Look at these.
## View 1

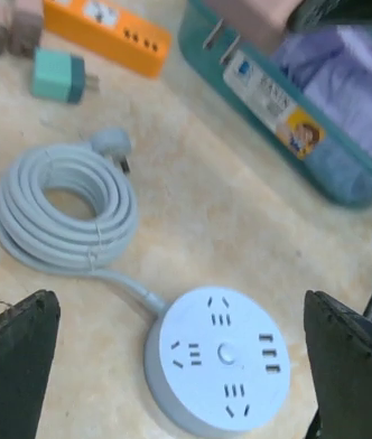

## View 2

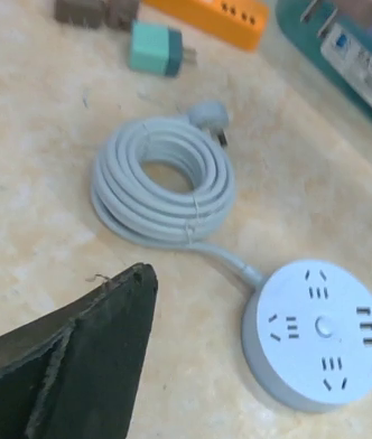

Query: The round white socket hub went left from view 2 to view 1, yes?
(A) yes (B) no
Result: A
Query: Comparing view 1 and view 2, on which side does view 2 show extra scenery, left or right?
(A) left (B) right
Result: A
